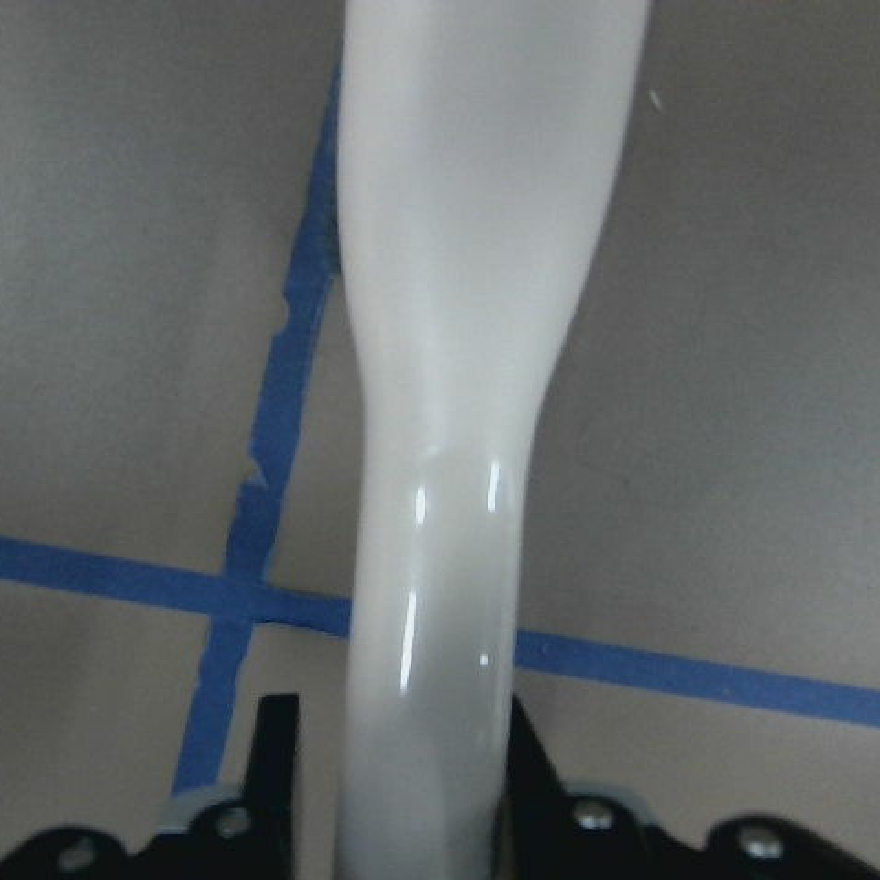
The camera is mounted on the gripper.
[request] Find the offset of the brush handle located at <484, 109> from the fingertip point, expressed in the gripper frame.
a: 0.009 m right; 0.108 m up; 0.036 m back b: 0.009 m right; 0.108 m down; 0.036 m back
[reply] a
